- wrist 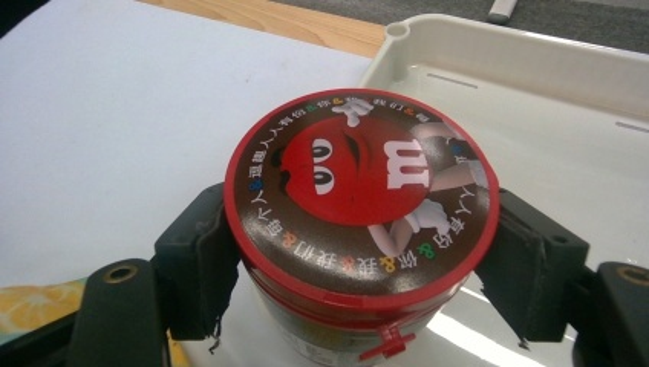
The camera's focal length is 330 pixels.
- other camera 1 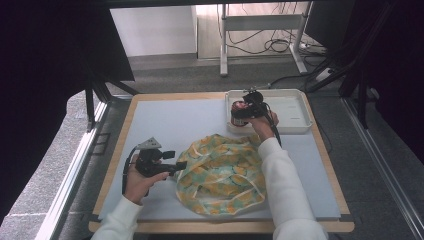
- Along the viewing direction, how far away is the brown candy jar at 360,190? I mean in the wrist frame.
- 7.6 centimeters.
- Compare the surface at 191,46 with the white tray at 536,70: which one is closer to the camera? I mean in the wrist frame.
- The white tray at 536,70.
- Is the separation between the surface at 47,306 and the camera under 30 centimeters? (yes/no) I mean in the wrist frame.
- Yes.
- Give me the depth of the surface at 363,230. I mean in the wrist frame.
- 7.1 centimeters.
